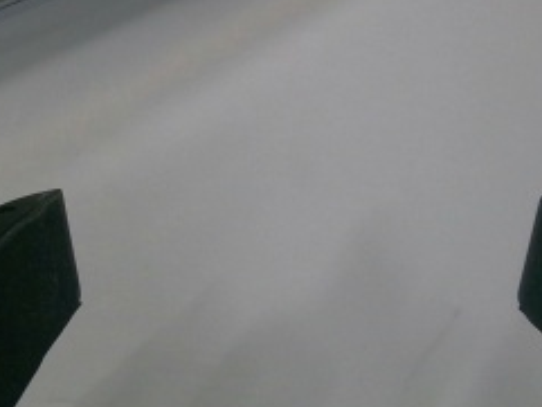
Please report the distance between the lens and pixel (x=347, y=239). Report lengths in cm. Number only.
15.6

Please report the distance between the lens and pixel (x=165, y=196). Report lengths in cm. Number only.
15.8

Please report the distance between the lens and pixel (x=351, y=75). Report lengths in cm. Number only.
20.2

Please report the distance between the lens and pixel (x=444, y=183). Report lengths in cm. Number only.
17.4

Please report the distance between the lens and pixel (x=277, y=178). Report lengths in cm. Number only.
16.7

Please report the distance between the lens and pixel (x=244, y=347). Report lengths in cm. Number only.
13.2

